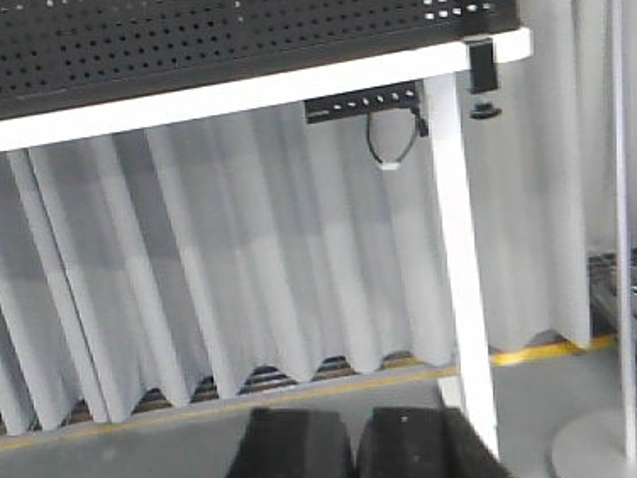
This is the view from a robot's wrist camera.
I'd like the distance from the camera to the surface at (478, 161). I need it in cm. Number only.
167.8
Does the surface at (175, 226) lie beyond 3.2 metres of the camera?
No.
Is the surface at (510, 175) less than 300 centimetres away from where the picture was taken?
Yes.
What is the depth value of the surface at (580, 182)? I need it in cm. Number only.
169.4
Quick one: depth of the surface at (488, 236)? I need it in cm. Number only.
174.3
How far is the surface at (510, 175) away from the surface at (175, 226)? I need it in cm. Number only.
68.3
